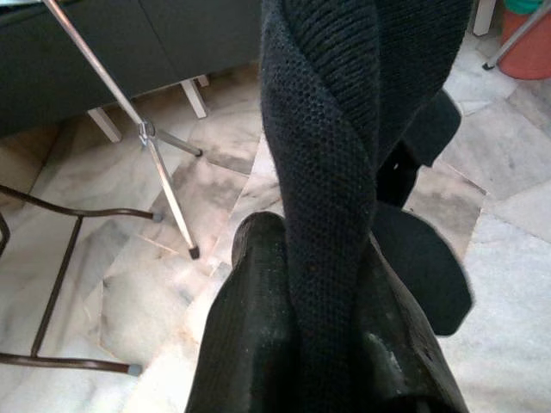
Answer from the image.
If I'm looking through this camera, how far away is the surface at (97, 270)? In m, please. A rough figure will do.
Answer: 1.00
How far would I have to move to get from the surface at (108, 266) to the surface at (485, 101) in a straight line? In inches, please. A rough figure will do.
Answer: 48
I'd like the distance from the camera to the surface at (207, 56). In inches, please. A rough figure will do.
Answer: 43
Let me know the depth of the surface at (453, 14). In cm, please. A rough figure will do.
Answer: 8
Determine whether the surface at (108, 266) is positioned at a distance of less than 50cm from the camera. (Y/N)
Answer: N
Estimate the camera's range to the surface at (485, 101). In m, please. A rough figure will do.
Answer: 1.02
